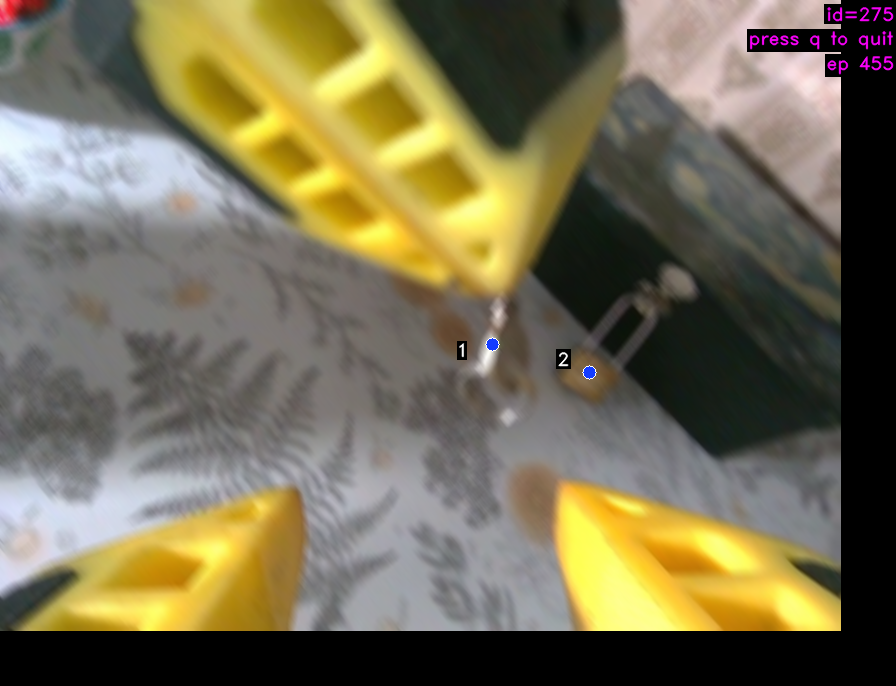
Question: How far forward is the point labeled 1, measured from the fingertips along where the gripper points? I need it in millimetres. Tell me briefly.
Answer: The approach-axis offset between the TCP and the point labeled 1 is 202 mm.

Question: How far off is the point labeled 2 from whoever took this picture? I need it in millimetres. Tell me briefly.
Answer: The point labeled 2 lies at roughly 314 mm from the camera.

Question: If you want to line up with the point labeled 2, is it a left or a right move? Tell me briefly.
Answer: The point labeled 2 lies to the gripper's right.

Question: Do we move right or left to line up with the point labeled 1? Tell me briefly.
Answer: For alignment with the point labeled 1, the direction of travel is right.

